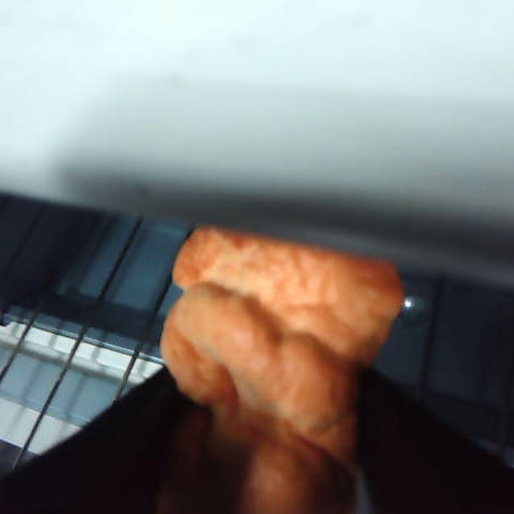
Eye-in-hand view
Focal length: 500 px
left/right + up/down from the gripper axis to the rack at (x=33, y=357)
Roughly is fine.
Go 10 cm left and 5 cm down.

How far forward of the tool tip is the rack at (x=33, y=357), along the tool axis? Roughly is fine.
Around 9 cm forward.

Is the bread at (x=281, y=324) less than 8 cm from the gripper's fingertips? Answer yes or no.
yes

